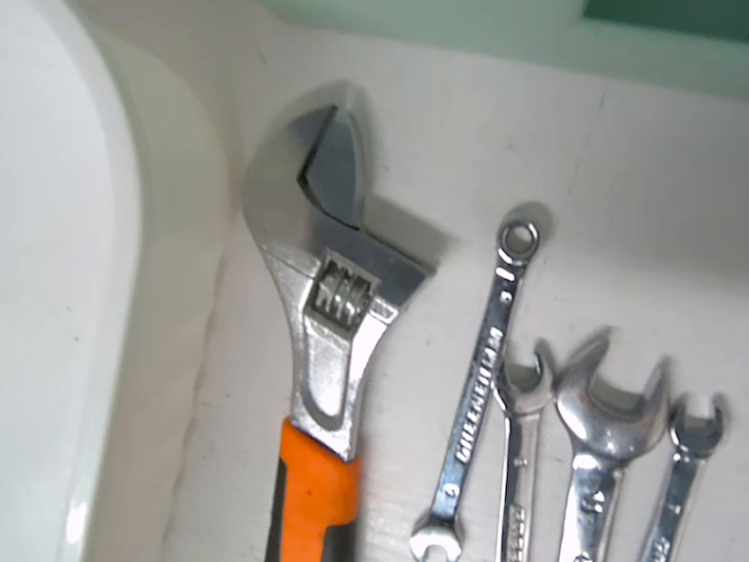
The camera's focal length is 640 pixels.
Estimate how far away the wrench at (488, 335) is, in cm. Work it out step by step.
Actual size ~ 9.3 cm
Opposite edges: (434, 547), (520, 211)
Size in pixels = sqrt((520 - 434)**2 + (547 - 211)**2) = 347 px
Distance from the camera = focal length * actual size / size in pixels = 640 * 9.3 / 347 = 17.2 cm
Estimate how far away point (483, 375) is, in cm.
17.6
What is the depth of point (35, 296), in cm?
19.1
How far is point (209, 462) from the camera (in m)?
0.191
